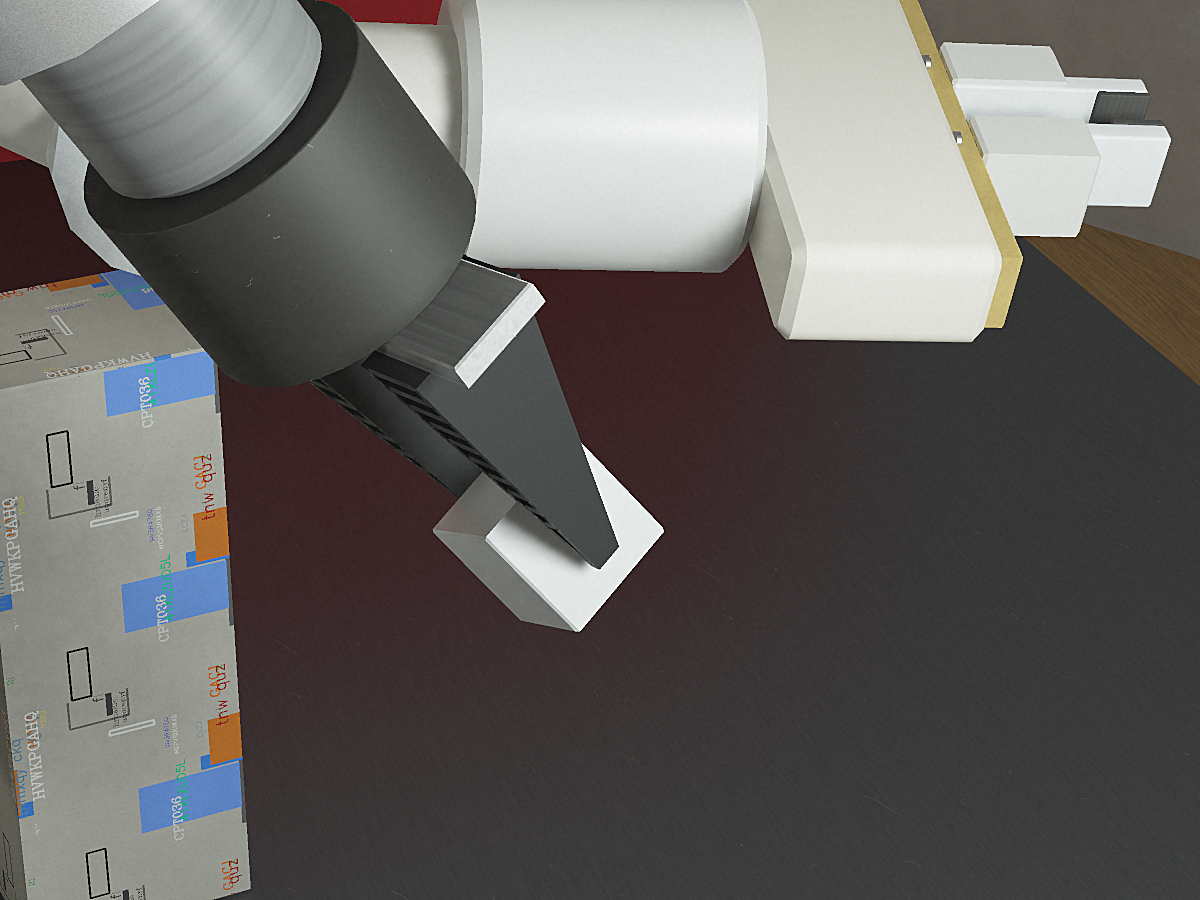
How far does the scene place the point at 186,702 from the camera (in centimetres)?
91.5

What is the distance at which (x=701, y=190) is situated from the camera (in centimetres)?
72.0

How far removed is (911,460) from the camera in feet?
4.01

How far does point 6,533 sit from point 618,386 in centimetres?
46.1

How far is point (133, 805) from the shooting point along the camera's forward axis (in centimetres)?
92.2

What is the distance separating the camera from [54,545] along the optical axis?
870 mm

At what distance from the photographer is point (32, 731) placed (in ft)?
2.93

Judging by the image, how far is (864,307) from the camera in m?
0.71

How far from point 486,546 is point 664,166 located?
122 mm

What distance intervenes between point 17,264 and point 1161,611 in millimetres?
580

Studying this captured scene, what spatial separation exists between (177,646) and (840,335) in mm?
283

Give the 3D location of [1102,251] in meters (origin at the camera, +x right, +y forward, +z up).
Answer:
(0.556, 3.279, 0.220)

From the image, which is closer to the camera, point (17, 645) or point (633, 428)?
point (17, 645)

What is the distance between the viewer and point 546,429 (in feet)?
2.01

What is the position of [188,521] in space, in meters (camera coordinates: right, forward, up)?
(-0.123, 0.888, -0.021)

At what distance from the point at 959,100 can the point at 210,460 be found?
257mm

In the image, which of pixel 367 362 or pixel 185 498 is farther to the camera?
pixel 185 498

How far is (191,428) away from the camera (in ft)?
2.87

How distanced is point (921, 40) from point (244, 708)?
0.40m

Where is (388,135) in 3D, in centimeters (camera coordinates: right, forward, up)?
(-4.1, 57.2, 6.1)

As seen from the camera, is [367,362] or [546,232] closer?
[367,362]

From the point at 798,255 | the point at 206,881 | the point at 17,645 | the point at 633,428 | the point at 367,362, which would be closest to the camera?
the point at 367,362

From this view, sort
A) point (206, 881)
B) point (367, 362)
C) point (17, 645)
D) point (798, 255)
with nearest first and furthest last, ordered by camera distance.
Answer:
point (367, 362) < point (798, 255) < point (17, 645) < point (206, 881)
